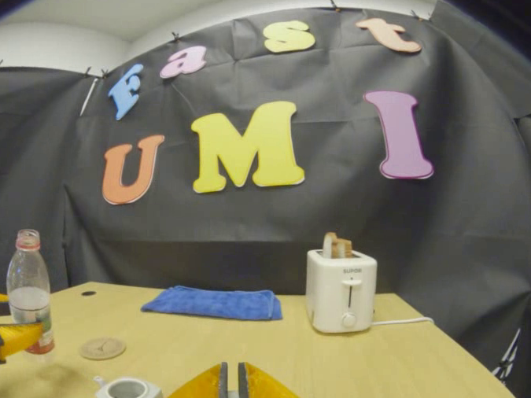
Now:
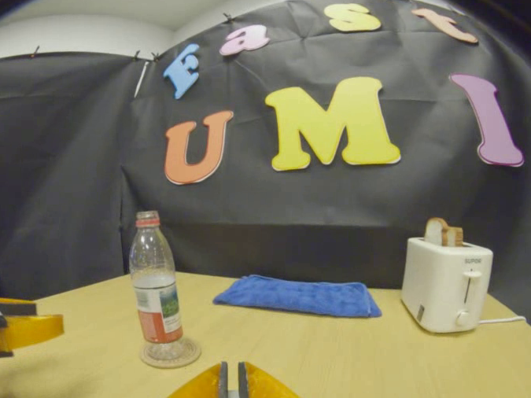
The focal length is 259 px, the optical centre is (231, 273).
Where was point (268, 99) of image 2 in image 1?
[194, 125]
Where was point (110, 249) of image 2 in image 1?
[54, 265]
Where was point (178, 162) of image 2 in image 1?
[114, 183]
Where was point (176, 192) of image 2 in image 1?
[111, 211]
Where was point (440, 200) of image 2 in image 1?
[339, 216]
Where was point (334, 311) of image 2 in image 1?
[239, 315]
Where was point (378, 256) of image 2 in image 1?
[288, 266]
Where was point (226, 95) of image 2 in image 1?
[160, 118]
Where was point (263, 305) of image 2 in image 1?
[180, 313]
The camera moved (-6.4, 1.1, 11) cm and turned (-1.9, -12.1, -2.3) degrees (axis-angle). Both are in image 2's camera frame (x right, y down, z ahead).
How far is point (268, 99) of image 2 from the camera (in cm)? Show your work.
Same point in image 1: (194, 125)
Lens distortion: too large to triangulate
Depth by eye: about 65.6 cm
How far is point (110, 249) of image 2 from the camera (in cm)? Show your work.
Same point in image 1: (54, 265)
Lens distortion: too large to triangulate
Depth by eye: about 121.6 cm
